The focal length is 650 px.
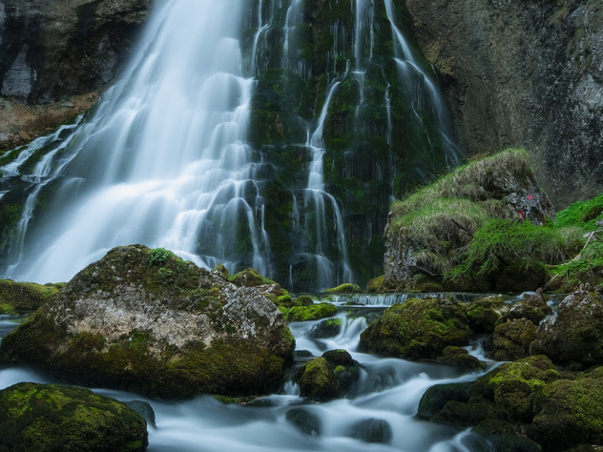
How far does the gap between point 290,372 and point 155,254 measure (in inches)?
86.8

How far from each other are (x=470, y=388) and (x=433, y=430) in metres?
0.77

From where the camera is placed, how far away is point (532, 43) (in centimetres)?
2214

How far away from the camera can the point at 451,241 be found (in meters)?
14.3

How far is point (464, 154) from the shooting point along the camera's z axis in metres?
23.2

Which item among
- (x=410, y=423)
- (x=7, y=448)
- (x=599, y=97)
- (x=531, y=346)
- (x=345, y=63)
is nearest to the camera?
(x=7, y=448)

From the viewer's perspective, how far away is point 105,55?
27867 mm

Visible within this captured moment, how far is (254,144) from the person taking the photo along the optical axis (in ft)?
67.2

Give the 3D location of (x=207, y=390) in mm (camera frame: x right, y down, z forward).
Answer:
(-1043, 1880, 7347)

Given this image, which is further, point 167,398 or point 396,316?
point 396,316

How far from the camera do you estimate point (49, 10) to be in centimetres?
2674

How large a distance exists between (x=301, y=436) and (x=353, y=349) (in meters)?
3.15

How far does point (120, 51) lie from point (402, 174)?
46.2 ft

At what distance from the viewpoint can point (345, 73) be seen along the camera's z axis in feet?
74.0

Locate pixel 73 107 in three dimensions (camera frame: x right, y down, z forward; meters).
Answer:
(-8.97, -4.61, 27.40)

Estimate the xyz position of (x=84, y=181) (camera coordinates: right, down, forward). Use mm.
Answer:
(-6595, -1270, 20874)

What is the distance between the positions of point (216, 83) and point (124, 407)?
18.4m

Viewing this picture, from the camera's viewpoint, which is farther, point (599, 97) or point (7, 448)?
point (599, 97)

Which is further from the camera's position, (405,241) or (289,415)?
(405,241)

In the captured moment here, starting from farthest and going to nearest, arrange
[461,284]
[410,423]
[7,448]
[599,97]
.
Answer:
[599,97] > [461,284] > [410,423] > [7,448]

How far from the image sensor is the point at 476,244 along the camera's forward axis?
13027mm

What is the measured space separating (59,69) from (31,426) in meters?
24.8

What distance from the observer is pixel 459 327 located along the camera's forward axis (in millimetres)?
9235
